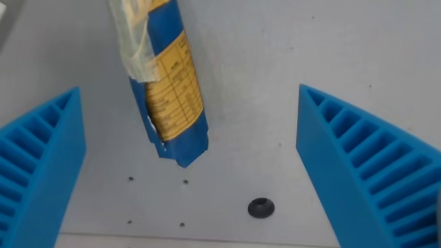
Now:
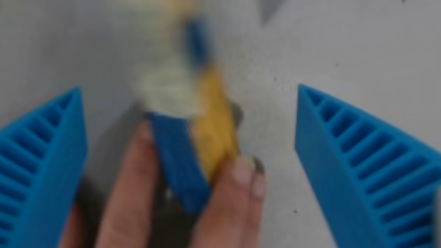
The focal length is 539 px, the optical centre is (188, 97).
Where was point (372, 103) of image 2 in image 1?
[341, 51]
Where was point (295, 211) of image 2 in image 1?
[279, 146]
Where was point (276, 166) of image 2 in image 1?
[264, 105]
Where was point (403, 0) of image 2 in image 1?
out of view
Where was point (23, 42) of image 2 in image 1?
out of view
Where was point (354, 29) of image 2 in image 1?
out of view
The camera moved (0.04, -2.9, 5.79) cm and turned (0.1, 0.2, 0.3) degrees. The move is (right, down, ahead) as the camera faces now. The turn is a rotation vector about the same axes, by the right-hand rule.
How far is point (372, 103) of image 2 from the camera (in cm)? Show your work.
Same point in image 1: (341, 51)
Lens distortion: small
Corrected for the turn = (341, 51) rotated by (-0.1, -0.2, -0.3) degrees = (339, 51)
Parallax in y = 51 - 103 = -52 px
Pixels from centre = 51 - 97 = -46 px
Depth = (focal length × move down - pixels from centre × move ahead) / parallax = (539 × (-2.9) - (-46) × 5.79) / (-52) = (-1563.1 - (-266.34)) / (-52) = -1296.76 / (-52) = 24.9 cm
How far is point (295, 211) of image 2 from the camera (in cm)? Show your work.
Same point in image 1: (279, 146)
Lens distortion: small
Corrected for the turn = (279, 146) rotated by (-0.1, -0.2, -0.3) degrees = (277, 146)
Parallax in y = 146 - 211 = -65 px
Pixels from centre = 146 - 97 = 49 px
Depth = (focal length × move down - pixels from centre × move ahead) / parallax = (539 × (-2.9) - 49 × 5.79) / (-65) = (-1563.1 - 283.71) / (-65) = -1846.81 / (-65) = 28.4 cm
